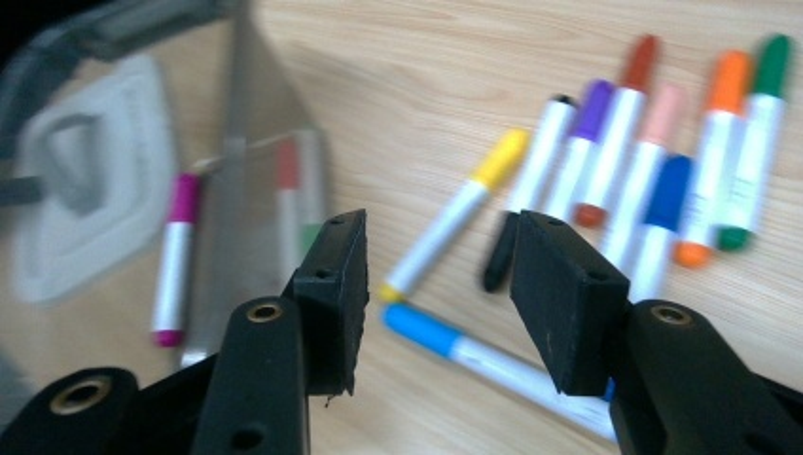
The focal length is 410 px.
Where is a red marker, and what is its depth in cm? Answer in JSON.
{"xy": [627, 99], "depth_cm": 24.3}
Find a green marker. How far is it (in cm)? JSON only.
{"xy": [739, 218], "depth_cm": 20.0}
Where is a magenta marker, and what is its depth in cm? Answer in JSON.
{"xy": [169, 308], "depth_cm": 27.7}
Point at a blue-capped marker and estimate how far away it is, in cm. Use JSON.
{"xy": [656, 239], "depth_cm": 20.7}
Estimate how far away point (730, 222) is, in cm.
20.1
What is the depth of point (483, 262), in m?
0.231
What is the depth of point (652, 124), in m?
0.232
